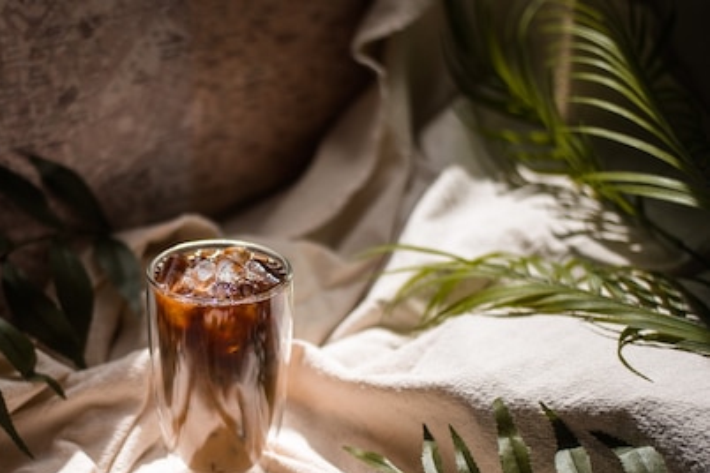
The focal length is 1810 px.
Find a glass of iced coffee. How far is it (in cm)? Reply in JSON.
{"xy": [219, 357], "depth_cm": 98.1}
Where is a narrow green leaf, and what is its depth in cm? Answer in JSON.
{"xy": [574, 466], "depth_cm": 92.0}
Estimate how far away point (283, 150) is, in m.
1.249
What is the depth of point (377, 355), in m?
1.090
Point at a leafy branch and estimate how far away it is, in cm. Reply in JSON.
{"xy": [22, 304], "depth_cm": 107.9}
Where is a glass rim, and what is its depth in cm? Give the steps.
Location: (219, 246)
Endpoints: (145, 269), (292, 272)
Apparent size = √((292 − 145)² + (272 − 269)²) = 147 px
Real size ≈ 8.4 cm
Distance = focal length × real size / apparent size = 1810 × 8.4 / 147 = 103.4 cm
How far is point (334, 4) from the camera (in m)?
1.207
